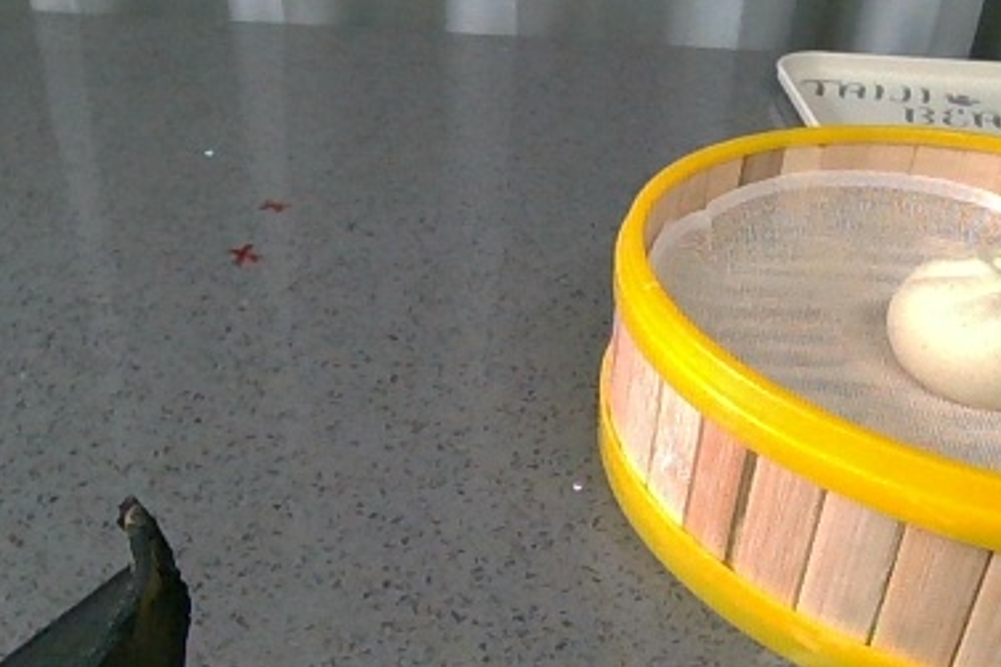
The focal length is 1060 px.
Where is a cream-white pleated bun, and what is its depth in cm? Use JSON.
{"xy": [994, 328], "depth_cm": 29.1}
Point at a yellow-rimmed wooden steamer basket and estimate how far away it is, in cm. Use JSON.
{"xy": [819, 535], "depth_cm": 23.7}
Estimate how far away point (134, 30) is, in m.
0.722
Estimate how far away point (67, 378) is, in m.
0.348
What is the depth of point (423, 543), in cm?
28.6
